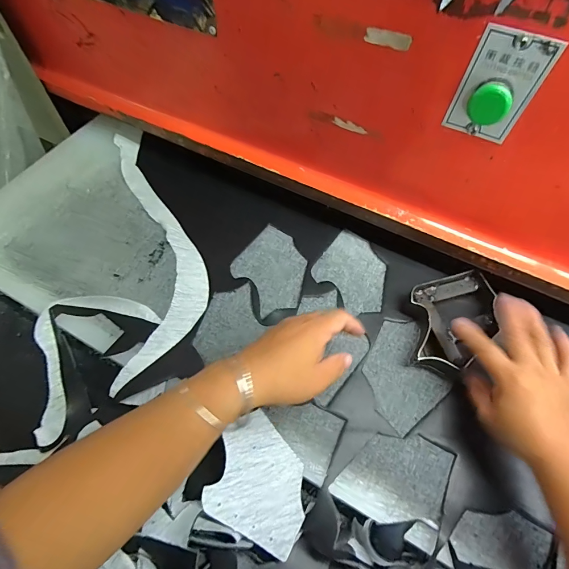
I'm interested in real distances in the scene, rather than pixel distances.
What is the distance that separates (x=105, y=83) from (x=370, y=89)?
40.7cm

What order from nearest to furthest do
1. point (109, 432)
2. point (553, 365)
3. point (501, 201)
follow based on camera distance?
point (109, 432) < point (553, 365) < point (501, 201)

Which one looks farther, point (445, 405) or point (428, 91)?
point (445, 405)

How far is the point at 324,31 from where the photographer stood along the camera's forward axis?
13.46 inches

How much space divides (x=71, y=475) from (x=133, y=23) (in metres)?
0.507

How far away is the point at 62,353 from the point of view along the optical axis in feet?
1.458

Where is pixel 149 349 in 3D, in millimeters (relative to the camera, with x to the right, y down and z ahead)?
(-162, 79, 422)

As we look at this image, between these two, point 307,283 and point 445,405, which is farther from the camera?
point 307,283

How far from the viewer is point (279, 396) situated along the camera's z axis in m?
0.295

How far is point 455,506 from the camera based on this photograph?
35.9 centimetres

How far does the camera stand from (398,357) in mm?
433

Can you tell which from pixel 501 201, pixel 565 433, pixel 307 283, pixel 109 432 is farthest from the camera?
pixel 307 283

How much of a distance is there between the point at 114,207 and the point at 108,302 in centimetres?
17.5

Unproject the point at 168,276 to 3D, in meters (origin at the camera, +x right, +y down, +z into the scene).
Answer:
(-0.159, -0.010, 0.478)

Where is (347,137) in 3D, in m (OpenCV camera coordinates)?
(0.076, -0.176, 0.419)

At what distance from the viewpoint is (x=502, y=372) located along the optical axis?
343mm

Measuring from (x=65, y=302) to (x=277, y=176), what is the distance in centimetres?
31.8

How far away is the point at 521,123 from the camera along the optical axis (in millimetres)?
322

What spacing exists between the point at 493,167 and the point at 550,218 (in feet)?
0.284

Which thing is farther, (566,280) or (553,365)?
(566,280)

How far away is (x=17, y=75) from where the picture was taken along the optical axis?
53.3cm

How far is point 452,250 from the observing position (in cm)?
44.3

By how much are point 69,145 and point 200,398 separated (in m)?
0.535
